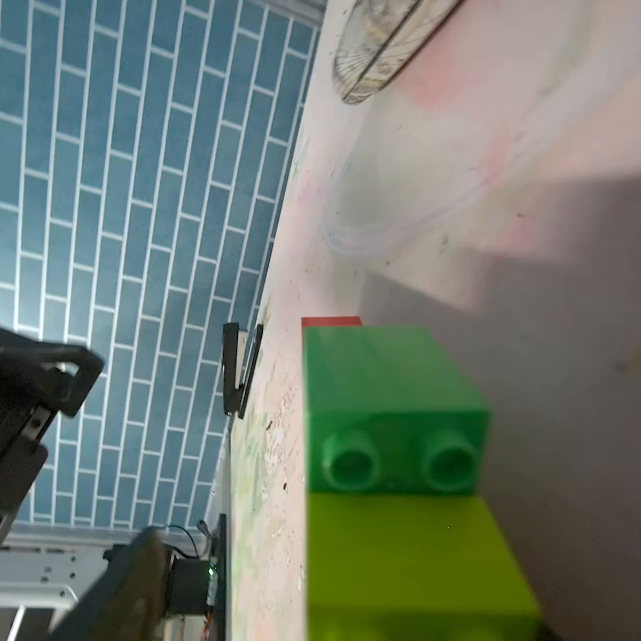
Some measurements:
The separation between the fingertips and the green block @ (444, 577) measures 5.3 cm.
